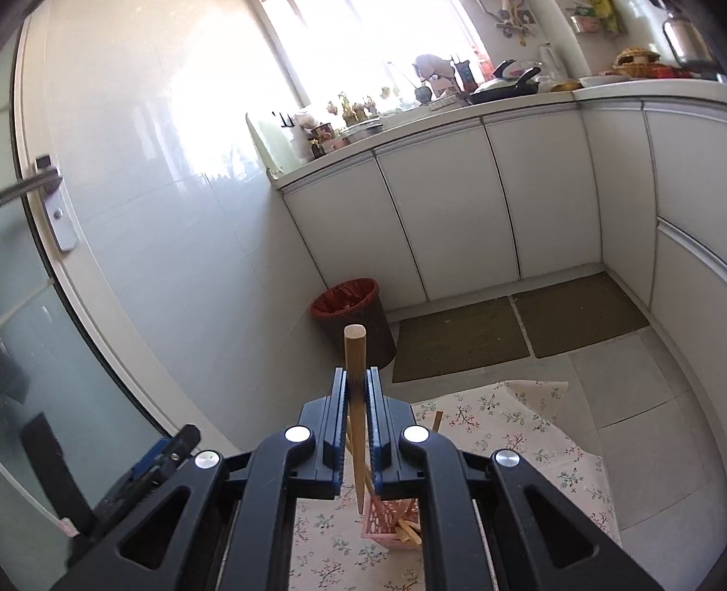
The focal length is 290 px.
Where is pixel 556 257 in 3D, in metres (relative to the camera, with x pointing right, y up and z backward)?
(0.779, 0.158, -0.993)

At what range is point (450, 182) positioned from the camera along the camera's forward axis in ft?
3.107

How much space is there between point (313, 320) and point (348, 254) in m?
0.297

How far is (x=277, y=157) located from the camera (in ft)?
3.521

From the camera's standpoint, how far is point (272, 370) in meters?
0.834

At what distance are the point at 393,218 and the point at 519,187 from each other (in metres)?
0.488

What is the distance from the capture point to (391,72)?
1.268m

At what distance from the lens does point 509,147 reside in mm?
828

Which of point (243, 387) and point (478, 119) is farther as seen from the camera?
point (478, 119)

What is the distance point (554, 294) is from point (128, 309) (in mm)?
1391

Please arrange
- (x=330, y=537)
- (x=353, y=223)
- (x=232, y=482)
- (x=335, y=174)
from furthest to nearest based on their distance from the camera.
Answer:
(x=353, y=223) → (x=335, y=174) → (x=330, y=537) → (x=232, y=482)

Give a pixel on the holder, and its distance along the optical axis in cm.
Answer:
(386,519), 31.5 cm

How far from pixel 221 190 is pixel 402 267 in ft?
2.394

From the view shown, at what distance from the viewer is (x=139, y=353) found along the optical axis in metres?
0.363

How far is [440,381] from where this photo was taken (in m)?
0.931

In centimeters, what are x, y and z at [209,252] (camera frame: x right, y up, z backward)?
(-41.3, 11.8, -70.7)

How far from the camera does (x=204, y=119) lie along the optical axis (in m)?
0.736

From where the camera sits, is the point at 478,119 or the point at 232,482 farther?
the point at 478,119

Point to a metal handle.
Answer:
(31, 185)
